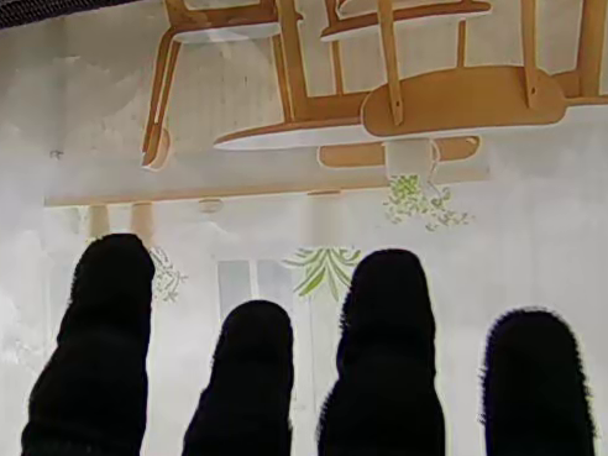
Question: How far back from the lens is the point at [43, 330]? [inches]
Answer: Along the camera's viewing axis, the point at [43, 330] is 30.4 inches out.

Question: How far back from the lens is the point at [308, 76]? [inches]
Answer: Along the camera's viewing axis, the point at [308, 76] is 27.1 inches out.

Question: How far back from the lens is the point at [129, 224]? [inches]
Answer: Along the camera's viewing axis, the point at [129, 224] is 29.1 inches out.

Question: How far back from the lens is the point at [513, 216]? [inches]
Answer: Along the camera's viewing axis, the point at [513, 216] is 25.7 inches out.

